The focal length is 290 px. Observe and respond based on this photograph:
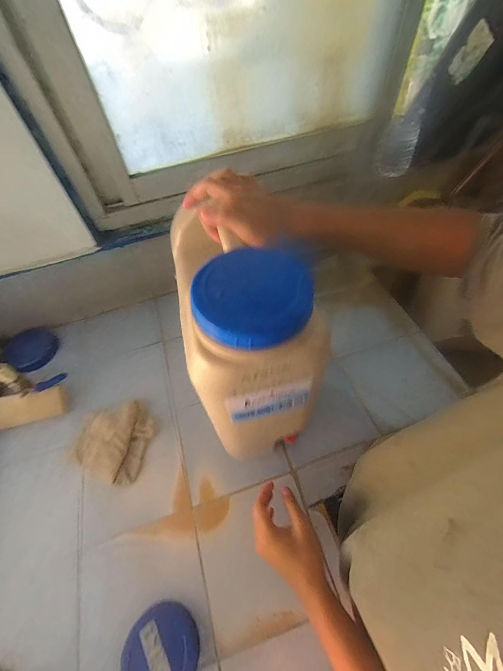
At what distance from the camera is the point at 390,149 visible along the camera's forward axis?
759 mm

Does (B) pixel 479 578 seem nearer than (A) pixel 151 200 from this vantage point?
Yes

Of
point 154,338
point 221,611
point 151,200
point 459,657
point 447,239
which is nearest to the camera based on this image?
point 459,657

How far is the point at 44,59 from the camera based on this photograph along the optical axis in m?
0.486

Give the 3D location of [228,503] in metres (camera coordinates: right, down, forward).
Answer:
(-0.043, 0.311, 0.533)

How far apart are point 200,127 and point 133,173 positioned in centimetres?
18.1

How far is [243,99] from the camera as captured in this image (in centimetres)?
62.8

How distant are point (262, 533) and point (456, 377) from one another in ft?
1.806

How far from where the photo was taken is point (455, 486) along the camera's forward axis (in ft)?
0.831

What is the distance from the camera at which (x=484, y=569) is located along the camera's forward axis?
0.682ft

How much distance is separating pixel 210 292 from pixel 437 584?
31.1 centimetres

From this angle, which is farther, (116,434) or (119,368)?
(119,368)

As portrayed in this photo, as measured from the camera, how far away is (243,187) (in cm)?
35.3

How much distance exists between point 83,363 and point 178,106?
2.026ft

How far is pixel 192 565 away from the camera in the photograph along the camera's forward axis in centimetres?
48.6

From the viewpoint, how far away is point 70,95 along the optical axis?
0.526m

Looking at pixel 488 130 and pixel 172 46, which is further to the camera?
pixel 488 130

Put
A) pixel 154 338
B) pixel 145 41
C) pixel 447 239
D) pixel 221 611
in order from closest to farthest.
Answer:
pixel 447 239
pixel 221 611
pixel 145 41
pixel 154 338

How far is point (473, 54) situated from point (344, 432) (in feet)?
2.538

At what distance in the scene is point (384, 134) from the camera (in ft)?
2.368

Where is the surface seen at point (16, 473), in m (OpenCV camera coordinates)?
(-0.476, 0.278, 0.583)

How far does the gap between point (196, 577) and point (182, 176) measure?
813 millimetres

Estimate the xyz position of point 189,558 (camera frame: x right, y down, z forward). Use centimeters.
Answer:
(-10.6, 38.0, 49.1)
